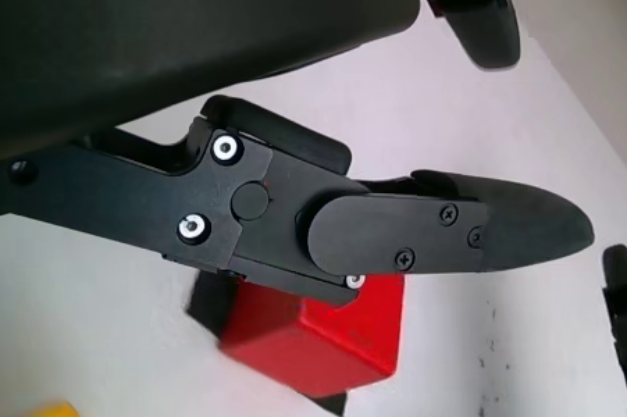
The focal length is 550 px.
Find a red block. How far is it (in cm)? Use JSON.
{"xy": [317, 337], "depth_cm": 17.4}
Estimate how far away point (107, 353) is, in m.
0.17
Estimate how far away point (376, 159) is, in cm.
30.5
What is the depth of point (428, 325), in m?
0.30
